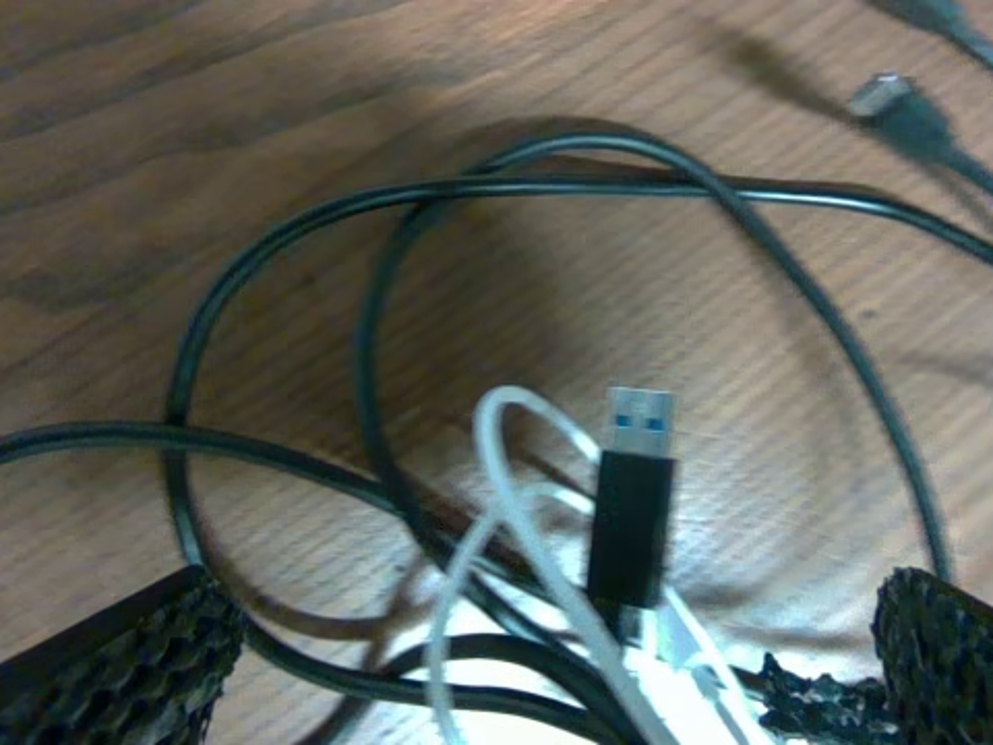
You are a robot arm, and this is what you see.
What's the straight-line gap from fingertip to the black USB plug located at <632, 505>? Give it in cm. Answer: 3.3 centimeters
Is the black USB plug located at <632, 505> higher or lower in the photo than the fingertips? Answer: higher
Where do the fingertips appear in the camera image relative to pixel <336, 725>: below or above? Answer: above
